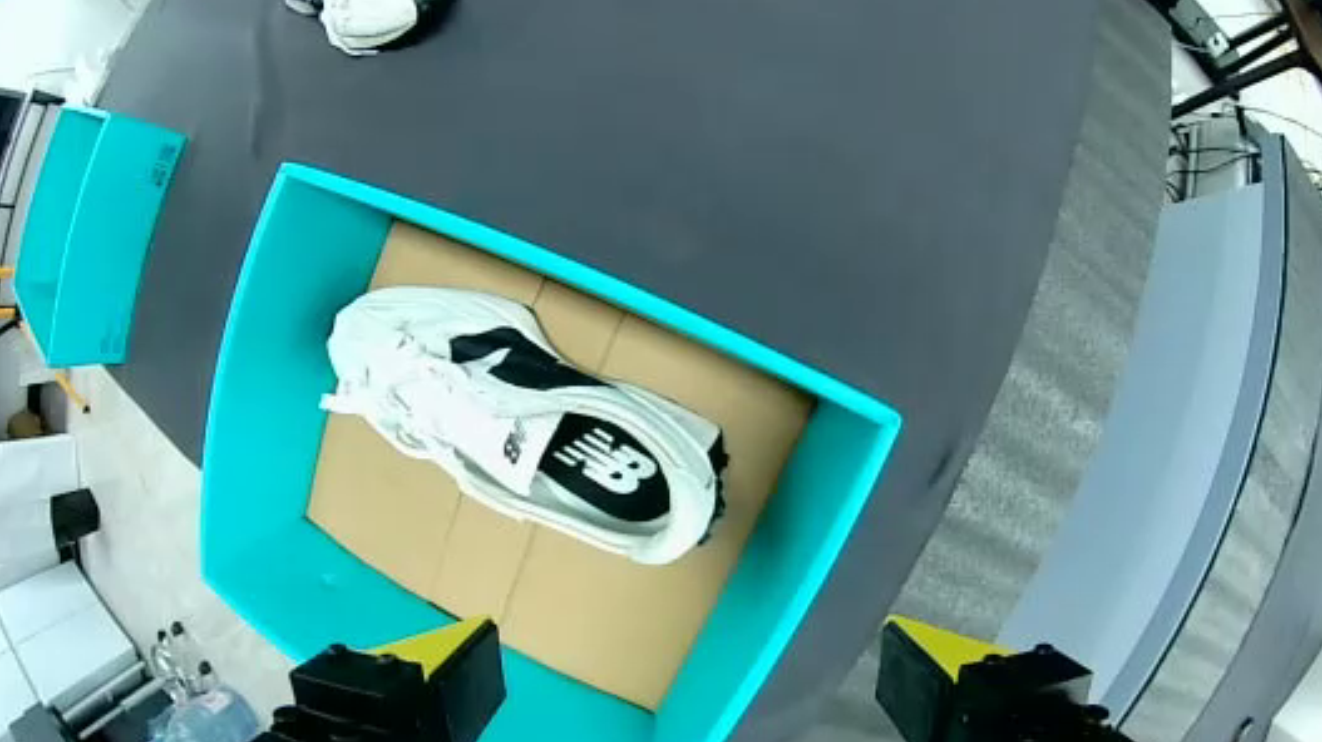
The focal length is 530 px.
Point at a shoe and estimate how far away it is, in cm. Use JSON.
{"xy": [455, 374], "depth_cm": 26.7}
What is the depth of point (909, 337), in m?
0.357
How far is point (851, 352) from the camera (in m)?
0.360
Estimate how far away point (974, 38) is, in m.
0.321
